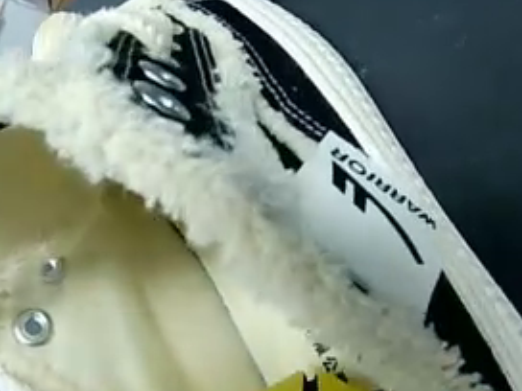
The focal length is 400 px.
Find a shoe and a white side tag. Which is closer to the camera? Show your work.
Shoe: pixel (175, 209), depth ≈ 4.6 cm
White side tag: pixel (355, 209), depth ≈ 7.5 cm
Comparison: 4.6 < 7.5
Closer to the camera: shoe
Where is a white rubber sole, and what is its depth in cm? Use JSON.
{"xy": [521, 357], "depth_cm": 7.4}
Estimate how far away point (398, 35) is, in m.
0.13
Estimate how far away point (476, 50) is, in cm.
11.5
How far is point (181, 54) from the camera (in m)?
0.10
